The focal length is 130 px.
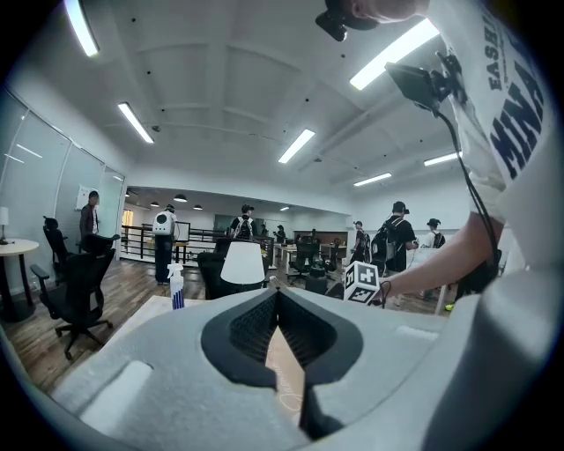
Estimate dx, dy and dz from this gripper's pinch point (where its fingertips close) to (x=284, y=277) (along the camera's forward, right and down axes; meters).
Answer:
(3.259, 0.145, 1.379)

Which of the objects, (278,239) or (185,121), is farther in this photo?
(278,239)

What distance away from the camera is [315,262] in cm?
308.5

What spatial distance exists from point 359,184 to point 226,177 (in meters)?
3.94

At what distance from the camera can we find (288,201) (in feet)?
13.53

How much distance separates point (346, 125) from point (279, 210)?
13.071ft

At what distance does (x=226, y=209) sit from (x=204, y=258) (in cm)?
484.0

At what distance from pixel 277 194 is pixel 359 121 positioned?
9.285 ft

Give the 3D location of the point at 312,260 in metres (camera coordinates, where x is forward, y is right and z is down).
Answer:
(2.971, 0.786, 0.847)

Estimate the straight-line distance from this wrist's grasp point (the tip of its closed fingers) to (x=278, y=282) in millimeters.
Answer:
3171

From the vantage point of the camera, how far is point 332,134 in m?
2.67

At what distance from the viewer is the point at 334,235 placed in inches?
205.49

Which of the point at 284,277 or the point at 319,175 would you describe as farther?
the point at 319,175

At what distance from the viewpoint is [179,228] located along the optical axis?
2.55 m

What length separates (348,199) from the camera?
16.664ft

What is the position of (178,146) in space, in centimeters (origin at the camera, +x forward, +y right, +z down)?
(300.2, -288.7, -223.8)

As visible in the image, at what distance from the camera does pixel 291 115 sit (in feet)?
7.85

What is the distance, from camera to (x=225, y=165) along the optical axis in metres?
3.50

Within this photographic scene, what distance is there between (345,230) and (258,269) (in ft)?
18.11

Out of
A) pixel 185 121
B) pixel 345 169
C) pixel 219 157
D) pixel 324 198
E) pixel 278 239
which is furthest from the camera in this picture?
pixel 278 239

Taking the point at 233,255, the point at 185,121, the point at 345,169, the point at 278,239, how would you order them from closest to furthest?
the point at 233,255
the point at 185,121
the point at 345,169
the point at 278,239

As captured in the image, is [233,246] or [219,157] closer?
[233,246]

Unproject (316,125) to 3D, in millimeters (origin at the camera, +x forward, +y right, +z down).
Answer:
(2530, 861, -2208)

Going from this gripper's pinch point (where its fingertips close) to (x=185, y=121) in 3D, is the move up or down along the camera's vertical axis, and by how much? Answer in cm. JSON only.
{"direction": "up", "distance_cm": 256.2}

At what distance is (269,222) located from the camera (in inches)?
220.64

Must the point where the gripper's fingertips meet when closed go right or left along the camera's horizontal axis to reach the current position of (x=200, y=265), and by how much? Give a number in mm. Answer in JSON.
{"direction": "left", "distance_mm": 562}

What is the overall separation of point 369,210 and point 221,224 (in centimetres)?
581.3
